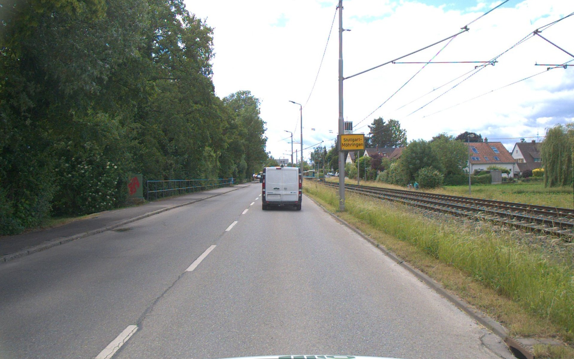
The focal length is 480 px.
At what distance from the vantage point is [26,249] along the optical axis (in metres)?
10.1

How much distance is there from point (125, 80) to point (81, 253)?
8.70 metres

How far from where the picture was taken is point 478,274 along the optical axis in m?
6.77

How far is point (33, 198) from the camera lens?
1460 cm

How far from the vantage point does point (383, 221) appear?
13.0 m

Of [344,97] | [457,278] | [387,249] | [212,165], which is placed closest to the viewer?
[457,278]

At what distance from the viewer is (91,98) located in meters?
15.9

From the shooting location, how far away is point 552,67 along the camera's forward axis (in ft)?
67.1

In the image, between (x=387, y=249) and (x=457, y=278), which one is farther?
(x=387, y=249)

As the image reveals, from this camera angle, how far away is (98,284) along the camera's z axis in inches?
274

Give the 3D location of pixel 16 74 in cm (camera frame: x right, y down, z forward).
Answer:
(-717, -254, 1258)

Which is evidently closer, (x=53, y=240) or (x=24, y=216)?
(x=53, y=240)

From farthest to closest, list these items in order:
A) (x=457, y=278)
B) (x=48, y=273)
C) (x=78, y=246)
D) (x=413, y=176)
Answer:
(x=413, y=176)
(x=78, y=246)
(x=48, y=273)
(x=457, y=278)

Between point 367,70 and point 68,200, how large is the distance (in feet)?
52.0

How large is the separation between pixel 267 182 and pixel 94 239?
32.3 feet

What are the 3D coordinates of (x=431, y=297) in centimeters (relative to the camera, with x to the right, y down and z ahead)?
(181, 149, 624)

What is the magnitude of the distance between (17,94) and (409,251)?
35.0 feet

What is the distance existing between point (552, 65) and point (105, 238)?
18.5 metres

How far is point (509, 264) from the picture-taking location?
621cm

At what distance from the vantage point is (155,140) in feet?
127

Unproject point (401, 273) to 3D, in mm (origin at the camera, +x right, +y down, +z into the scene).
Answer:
(1768, 1481, 7741)

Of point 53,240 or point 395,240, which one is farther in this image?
point 53,240

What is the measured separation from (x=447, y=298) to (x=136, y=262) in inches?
218
